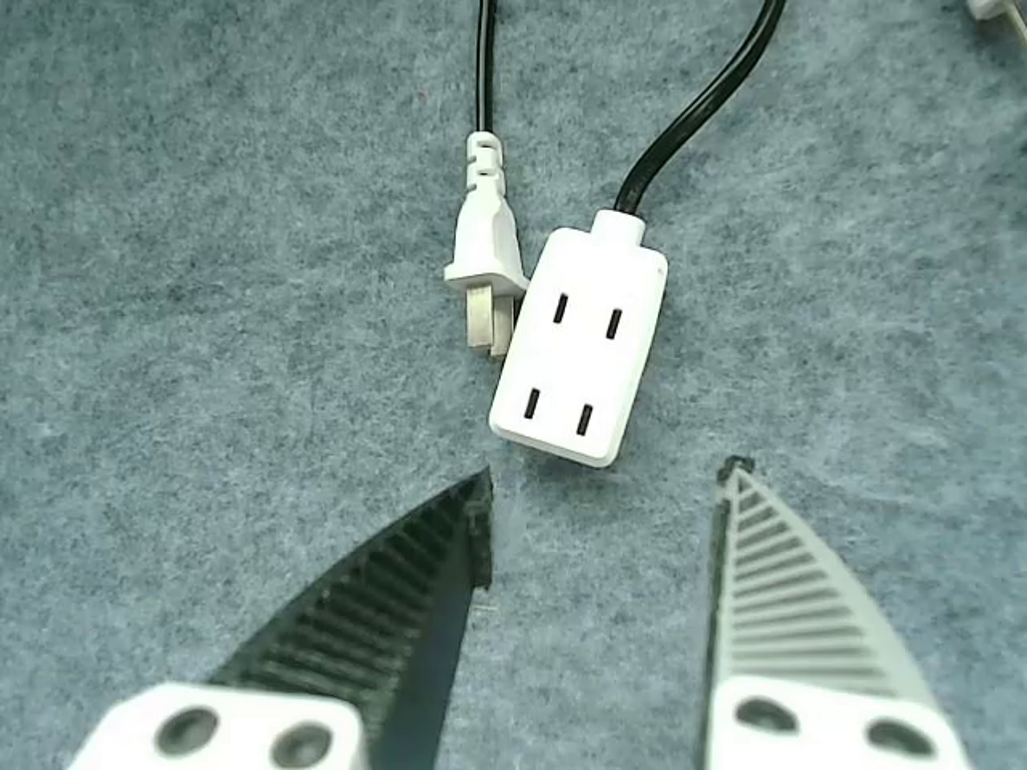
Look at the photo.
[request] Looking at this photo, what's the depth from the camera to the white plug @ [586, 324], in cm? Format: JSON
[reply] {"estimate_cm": 15.6}
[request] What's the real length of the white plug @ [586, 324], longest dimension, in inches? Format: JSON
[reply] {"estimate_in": 2.2}
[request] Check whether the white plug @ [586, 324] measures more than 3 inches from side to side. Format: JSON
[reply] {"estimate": false}
